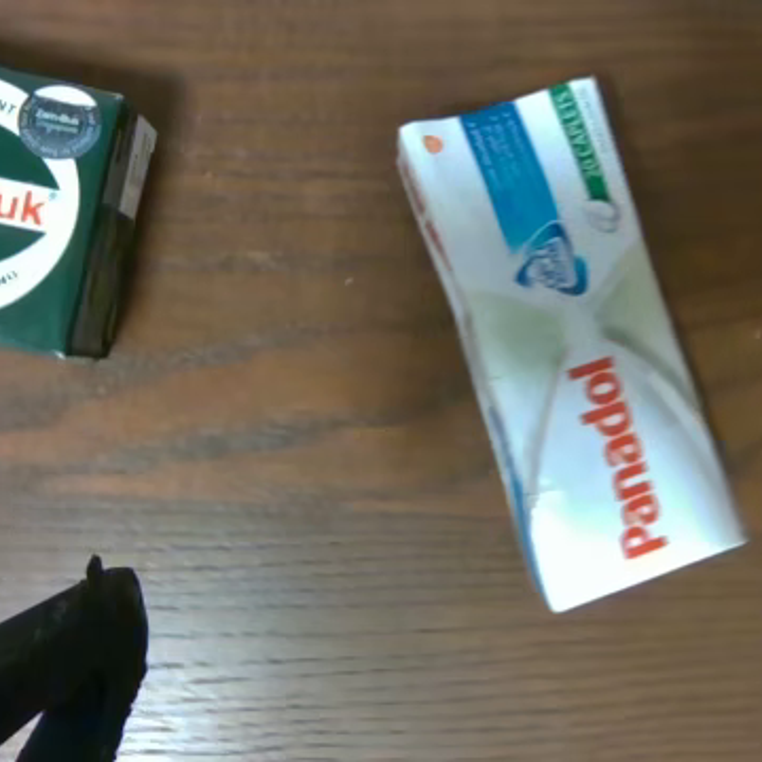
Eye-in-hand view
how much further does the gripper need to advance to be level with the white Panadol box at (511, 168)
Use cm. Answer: 9.9 centimeters
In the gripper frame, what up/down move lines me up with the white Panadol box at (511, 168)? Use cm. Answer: 4.9 centimeters up
